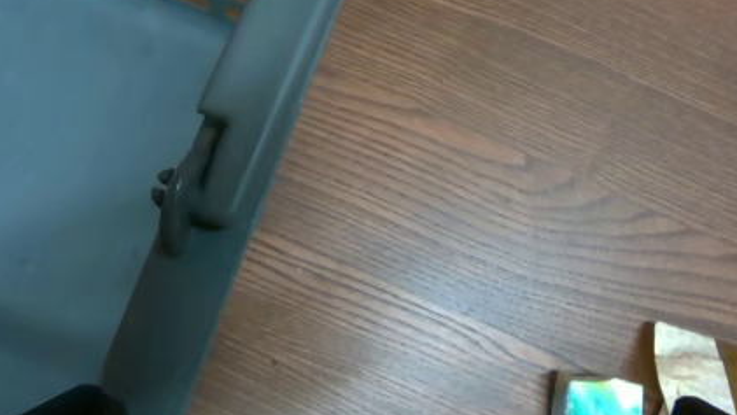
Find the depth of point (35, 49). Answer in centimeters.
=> 35.6
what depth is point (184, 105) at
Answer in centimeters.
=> 35.9
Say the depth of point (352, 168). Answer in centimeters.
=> 39.1
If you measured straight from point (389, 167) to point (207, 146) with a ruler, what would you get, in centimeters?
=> 29.1
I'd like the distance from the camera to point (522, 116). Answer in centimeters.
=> 40.7
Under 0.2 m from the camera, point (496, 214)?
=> No
